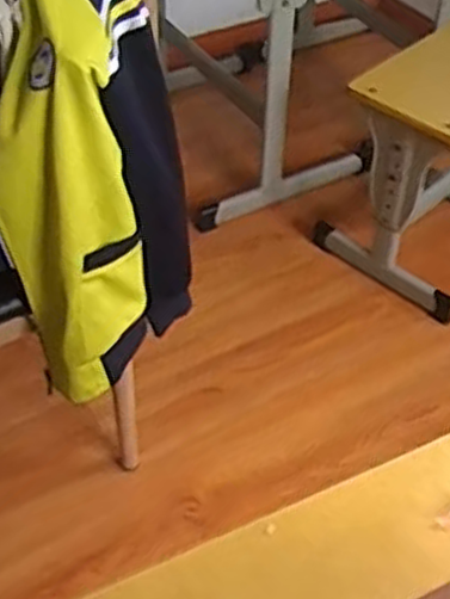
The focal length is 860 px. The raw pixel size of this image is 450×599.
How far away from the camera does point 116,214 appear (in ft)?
2.939

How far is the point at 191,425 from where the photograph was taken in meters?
1.358

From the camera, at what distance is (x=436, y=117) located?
1.299 m

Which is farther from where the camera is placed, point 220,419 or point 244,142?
point 244,142

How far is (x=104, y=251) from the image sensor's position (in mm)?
912

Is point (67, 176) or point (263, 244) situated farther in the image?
point (263, 244)

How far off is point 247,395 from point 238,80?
0.898 metres

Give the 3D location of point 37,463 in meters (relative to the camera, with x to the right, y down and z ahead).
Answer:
(-0.275, 0.240, 1.321)

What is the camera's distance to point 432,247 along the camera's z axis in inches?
64.60

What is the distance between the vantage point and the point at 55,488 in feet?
4.317

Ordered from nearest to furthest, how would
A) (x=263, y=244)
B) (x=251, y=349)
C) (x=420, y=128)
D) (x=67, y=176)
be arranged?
(x=67, y=176), (x=420, y=128), (x=251, y=349), (x=263, y=244)

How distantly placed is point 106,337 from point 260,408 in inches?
19.08

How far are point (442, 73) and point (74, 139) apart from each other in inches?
30.46

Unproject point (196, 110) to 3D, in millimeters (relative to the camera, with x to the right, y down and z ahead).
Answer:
(-63, -414, 1858)

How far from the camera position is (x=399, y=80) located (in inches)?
53.50

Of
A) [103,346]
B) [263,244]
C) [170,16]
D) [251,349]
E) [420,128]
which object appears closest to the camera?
[103,346]

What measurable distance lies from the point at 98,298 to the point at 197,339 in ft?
1.713

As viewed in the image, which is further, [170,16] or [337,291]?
[170,16]

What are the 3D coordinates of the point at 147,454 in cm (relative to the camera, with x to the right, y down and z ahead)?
(-11.5, 23.1, 133.2)

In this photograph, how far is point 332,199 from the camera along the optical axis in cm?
171.7

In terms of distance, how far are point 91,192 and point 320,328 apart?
2.396ft

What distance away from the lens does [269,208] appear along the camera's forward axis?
1.670 m

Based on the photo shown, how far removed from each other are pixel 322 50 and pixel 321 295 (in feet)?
2.530
